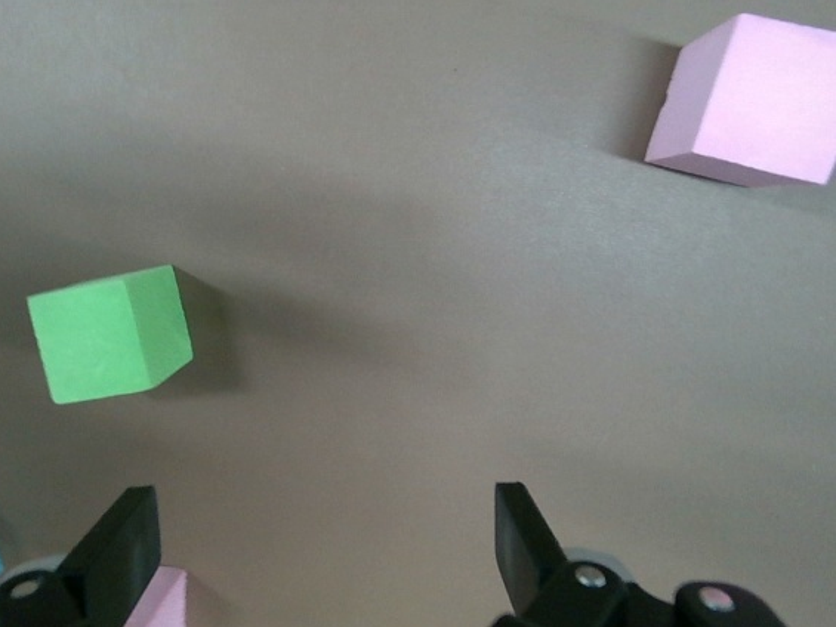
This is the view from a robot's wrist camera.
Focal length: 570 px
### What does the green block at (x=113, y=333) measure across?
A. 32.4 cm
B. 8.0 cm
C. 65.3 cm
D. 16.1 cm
B.

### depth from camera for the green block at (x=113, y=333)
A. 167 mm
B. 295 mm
B.

